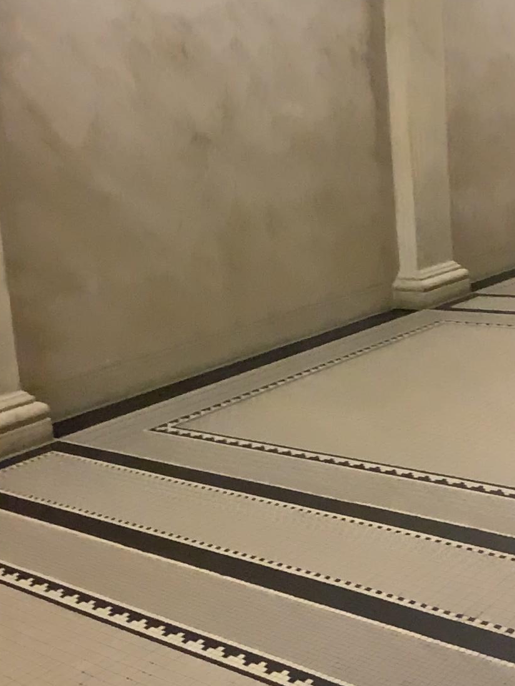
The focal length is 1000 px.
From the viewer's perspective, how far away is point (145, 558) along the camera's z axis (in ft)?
11.6

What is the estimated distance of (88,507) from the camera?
13.3ft

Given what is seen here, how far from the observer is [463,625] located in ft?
9.39

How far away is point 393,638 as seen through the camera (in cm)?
283

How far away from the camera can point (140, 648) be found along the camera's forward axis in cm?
290

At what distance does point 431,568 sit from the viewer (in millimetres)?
3250

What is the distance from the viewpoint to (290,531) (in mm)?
3666

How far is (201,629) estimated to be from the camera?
2.98 meters

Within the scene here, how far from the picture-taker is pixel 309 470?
428 cm
